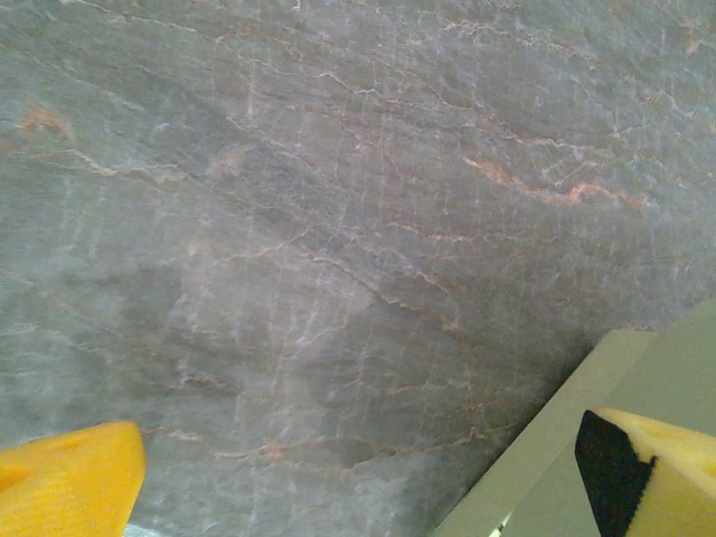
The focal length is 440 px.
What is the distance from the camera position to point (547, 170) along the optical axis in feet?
0.99

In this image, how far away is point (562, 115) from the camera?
30.9 cm

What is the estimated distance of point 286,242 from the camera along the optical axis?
0.23m

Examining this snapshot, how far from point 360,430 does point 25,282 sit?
0.563ft

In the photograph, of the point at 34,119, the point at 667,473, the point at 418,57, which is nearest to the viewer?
the point at 667,473

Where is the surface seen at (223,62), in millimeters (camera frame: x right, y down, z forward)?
(-64, -102, 215)

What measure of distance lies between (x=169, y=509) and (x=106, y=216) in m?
0.14

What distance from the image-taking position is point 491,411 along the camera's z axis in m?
0.27

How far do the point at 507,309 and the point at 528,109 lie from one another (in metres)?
0.14

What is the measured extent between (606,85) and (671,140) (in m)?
0.08

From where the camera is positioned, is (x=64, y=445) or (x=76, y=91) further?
(x=76, y=91)

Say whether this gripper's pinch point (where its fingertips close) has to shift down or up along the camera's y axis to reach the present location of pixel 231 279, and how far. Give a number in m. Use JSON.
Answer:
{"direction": "up", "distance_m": 0.030}

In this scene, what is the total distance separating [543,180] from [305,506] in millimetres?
250

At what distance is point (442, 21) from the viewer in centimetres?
27.0

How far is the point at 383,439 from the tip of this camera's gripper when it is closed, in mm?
161

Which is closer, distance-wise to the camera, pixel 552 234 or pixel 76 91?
pixel 76 91

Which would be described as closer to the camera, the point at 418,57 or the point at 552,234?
the point at 418,57

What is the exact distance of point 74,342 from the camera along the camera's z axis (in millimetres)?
186

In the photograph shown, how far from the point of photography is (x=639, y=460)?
0.07 meters

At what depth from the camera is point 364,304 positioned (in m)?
0.24

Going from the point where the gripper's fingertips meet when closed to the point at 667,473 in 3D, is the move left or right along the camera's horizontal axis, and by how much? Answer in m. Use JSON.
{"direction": "right", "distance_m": 0.047}

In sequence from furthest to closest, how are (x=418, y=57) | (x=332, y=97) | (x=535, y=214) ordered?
(x=535, y=214)
(x=418, y=57)
(x=332, y=97)

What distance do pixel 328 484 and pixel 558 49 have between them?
0.32 m

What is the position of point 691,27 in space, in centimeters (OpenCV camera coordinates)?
(29.1, -20.8, 37.6)

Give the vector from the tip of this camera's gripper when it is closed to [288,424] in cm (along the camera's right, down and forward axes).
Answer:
(-3.4, 4.3, 12.8)

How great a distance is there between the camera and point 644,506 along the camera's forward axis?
0.07m

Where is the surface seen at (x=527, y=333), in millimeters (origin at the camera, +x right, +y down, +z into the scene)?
(115, 42, 288)
